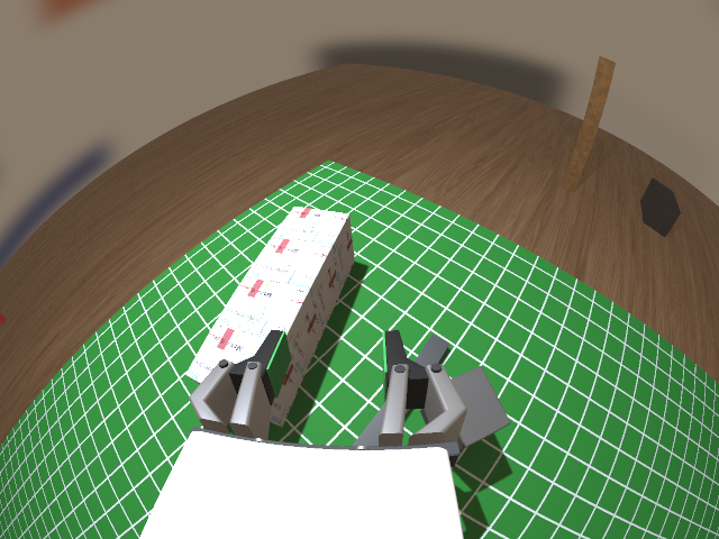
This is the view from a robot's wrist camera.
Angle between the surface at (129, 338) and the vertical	90°
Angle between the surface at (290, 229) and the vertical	90°
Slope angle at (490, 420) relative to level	0°
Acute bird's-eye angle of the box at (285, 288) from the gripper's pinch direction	73°
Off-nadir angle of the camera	40°
